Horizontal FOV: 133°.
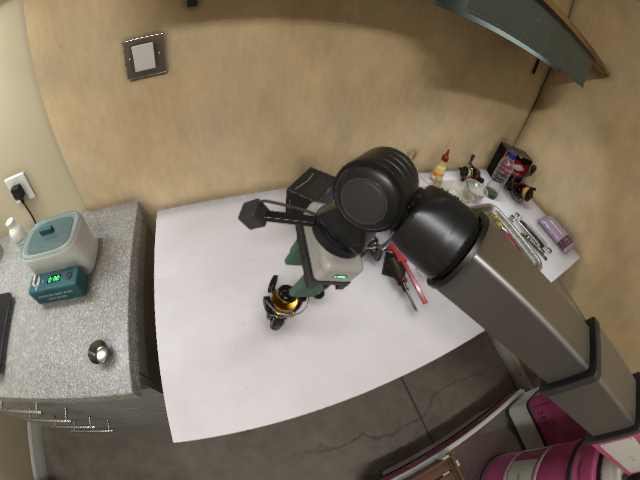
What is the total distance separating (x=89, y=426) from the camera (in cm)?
47.3

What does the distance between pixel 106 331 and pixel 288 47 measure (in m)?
0.676

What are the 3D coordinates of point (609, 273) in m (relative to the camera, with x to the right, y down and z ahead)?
(1.148, 0.133, 0.656)

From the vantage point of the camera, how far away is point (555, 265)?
73.6 cm

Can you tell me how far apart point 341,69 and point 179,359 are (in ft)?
2.328

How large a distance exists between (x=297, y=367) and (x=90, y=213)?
0.665m

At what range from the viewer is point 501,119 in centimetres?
86.5

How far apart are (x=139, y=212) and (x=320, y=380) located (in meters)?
0.596

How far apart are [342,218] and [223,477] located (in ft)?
3.864

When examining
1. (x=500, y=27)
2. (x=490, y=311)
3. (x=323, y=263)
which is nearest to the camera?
(x=490, y=311)

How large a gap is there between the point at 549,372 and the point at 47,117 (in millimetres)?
980

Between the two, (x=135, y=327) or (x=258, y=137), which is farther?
(x=258, y=137)

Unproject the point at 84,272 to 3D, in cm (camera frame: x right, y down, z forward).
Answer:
(-49.4, 6.8, 42.9)

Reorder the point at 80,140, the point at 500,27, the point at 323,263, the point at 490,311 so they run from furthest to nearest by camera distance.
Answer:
the point at 80,140 → the point at 500,27 → the point at 323,263 → the point at 490,311

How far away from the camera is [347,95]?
62.5cm

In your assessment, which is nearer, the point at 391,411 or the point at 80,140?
the point at 80,140

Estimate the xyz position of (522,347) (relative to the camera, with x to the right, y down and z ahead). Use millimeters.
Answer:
(216, 115, 224)

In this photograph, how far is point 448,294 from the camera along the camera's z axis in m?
0.248

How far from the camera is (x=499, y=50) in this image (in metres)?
0.612

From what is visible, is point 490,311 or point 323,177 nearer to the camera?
point 490,311

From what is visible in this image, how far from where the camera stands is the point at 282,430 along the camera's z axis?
0.958m

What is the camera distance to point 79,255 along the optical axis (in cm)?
41.3

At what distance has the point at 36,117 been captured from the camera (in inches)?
13.24
